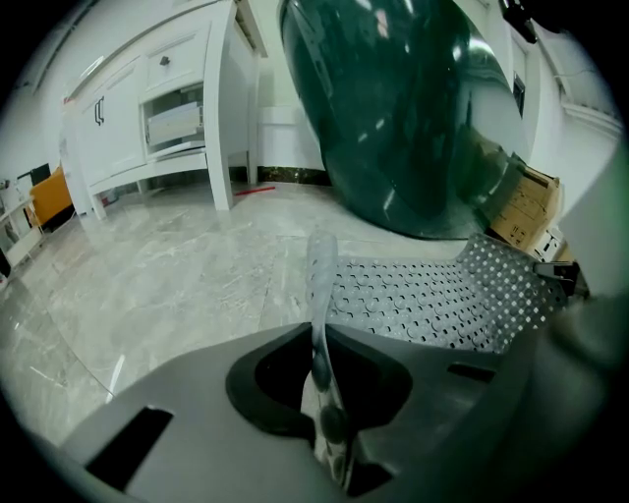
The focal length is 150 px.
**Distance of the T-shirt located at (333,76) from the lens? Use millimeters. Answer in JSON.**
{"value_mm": null}

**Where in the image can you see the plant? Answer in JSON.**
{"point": null}

